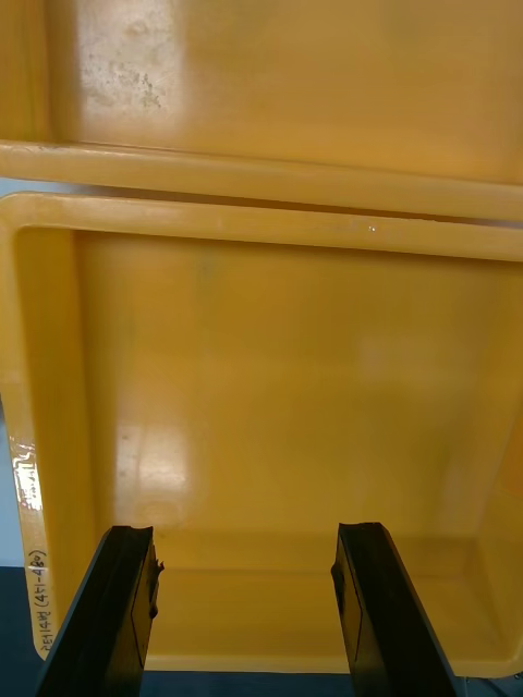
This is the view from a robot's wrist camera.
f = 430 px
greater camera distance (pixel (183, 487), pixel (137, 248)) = pixel (183, 487)
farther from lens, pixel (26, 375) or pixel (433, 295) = pixel (433, 295)
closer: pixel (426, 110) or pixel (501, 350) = pixel (426, 110)
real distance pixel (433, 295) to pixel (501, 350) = 0.065 meters
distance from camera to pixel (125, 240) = 0.253 meters
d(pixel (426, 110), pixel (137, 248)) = 0.181 meters
